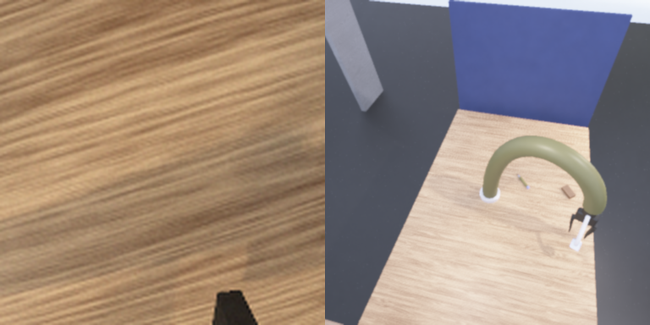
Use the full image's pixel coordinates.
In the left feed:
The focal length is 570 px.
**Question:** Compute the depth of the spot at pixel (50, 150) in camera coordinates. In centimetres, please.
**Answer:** 10.7 cm

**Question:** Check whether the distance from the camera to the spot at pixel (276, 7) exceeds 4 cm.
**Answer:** Yep

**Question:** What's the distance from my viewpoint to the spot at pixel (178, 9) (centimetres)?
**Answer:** 9.7 cm

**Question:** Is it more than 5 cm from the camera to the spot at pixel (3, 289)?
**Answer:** Yep

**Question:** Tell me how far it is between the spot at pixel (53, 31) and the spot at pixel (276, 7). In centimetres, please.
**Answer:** 4.0 cm

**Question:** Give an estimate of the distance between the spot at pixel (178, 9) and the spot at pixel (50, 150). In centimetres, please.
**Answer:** 3.6 cm

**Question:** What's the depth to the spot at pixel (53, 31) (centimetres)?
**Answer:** 9.5 cm

